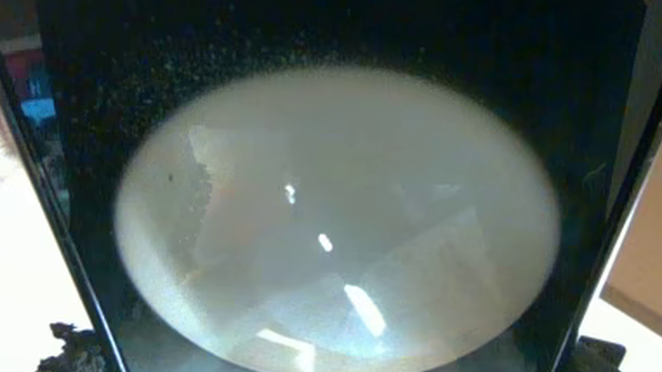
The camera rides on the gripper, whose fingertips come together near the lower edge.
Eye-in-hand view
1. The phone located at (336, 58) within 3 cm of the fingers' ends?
No
